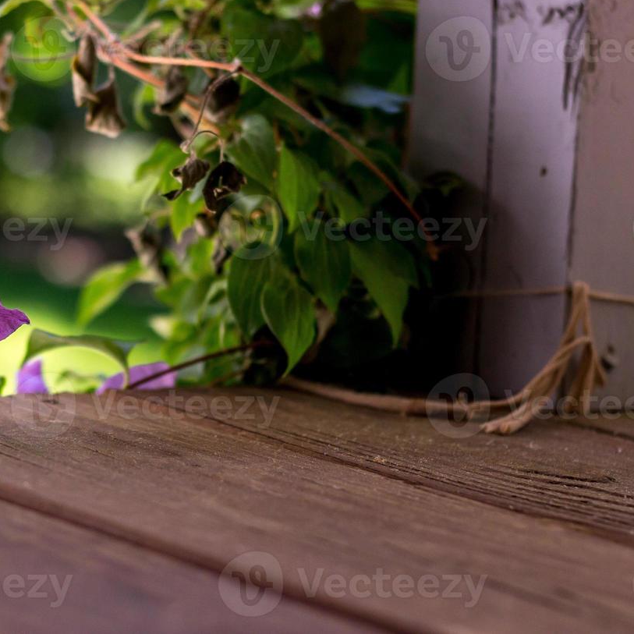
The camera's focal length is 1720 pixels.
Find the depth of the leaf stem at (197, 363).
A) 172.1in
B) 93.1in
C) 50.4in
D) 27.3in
D
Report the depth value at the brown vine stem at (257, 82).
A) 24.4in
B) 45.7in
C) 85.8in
A
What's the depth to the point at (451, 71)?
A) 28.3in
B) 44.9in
A
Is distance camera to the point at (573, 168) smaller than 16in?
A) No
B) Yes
A
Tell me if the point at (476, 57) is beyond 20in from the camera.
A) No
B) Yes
B
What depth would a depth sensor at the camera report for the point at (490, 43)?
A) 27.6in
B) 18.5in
A
